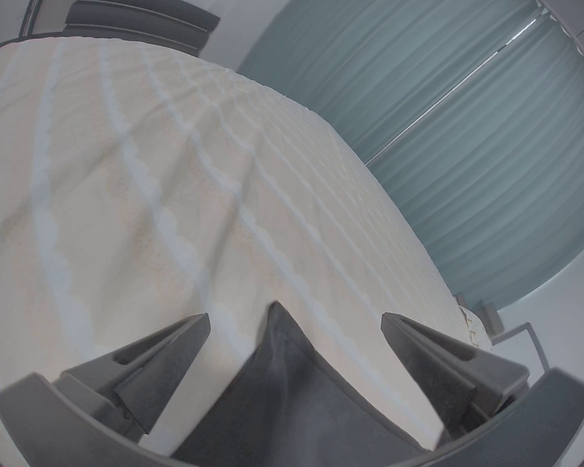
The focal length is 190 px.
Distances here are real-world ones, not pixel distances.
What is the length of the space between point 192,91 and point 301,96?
1530 millimetres

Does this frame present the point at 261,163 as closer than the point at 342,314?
No

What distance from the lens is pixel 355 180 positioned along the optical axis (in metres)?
0.587

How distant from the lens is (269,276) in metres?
0.159

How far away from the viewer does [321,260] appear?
0.223 metres

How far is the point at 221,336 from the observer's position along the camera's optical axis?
4.23 inches

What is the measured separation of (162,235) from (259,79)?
213.8 cm

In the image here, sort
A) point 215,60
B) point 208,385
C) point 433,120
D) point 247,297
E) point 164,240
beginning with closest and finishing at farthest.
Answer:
point 208,385 → point 164,240 → point 247,297 → point 433,120 → point 215,60

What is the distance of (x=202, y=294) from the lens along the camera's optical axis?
0.369 feet

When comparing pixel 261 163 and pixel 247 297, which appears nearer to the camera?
pixel 247 297

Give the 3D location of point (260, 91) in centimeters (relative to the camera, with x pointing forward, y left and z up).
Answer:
(47.7, 9.7, 43.0)

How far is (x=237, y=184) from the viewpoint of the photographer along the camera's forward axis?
191mm

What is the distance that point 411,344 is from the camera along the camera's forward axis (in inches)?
2.52

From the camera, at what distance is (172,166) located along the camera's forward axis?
5.68 inches

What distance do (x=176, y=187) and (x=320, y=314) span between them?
0.173m

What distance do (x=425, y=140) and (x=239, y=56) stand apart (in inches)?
79.72

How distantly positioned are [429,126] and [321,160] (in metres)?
1.162

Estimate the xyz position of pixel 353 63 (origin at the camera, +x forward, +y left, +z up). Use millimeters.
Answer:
(1080, -477, 1311)

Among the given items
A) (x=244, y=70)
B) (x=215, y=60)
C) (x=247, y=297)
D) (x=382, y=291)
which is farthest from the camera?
(x=244, y=70)

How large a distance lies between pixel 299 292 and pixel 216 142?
0.196 m

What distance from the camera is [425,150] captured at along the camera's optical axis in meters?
1.060

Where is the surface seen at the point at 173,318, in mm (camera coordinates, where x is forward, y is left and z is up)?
(93, 69, -50)

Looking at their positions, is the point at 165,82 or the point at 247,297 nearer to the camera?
the point at 247,297
